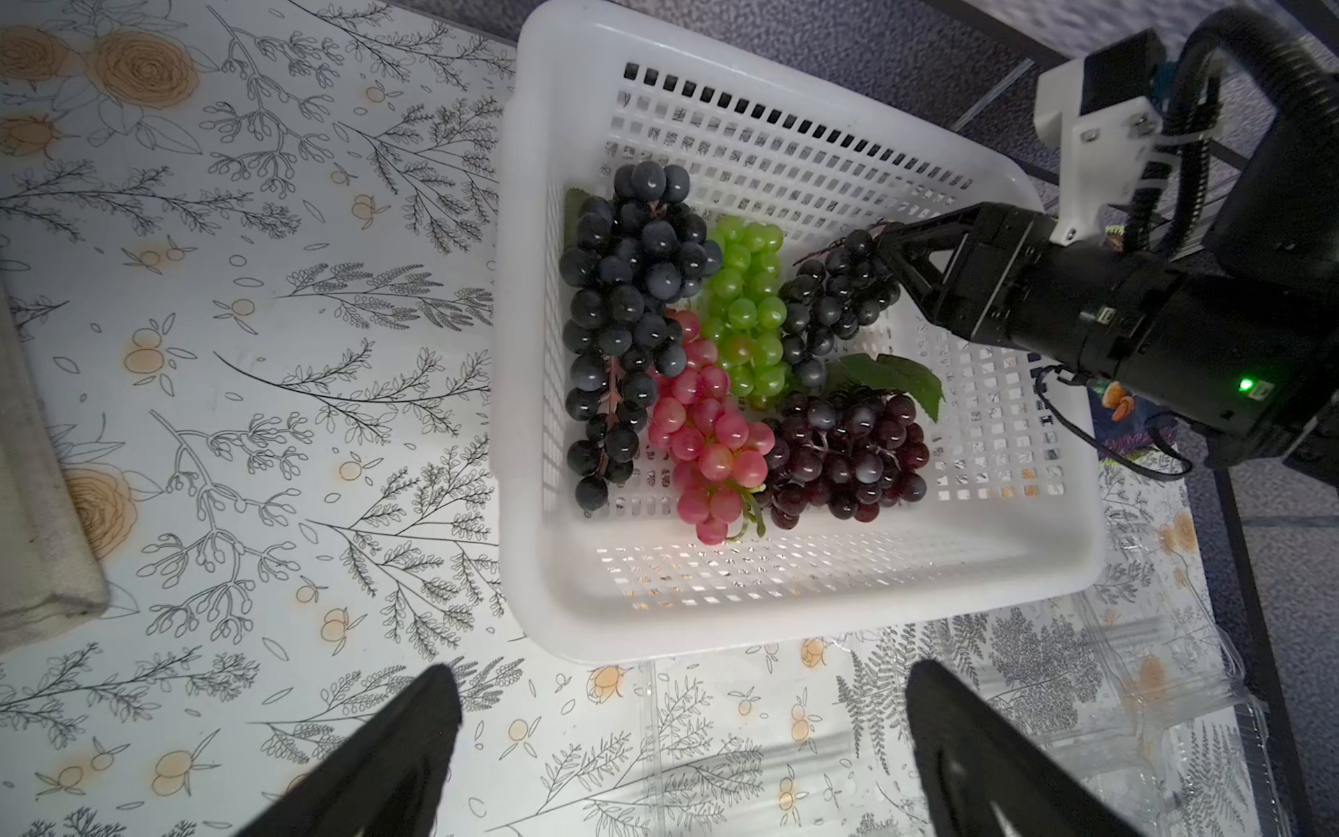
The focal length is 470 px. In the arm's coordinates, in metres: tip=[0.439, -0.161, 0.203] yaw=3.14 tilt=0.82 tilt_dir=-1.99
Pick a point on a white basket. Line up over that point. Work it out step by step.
White basket: at (797, 155)
Spot straight below the gripper: (587, 626)
Gap right in the image ~ 0.122 m
Gap up in the image ~ 0.241 m
Image right, in the arm's axes = (cos(yaw), sin(yaw)) = (cos(3.14), sin(3.14)) = (-1.000, 0.002)
Image up, in the arm's axes = (-sin(yaw), cos(yaw)) = (-0.002, -1.000)
Move = gap right * image right + gap up * image up = 0.122 * (-1.000, 0.002) + 0.241 * (-0.002, -1.000) = (-0.122, -0.241) m
Goal = tip + move = (0.439, -0.161) + (-0.122, -0.241) = (0.317, -0.402) m
Length of the move = sqrt((-0.122)**2 + (-0.241)**2) = 0.270 m
Lined up before the move (within 0.02 m)? 0.270 >= 0.02, so no
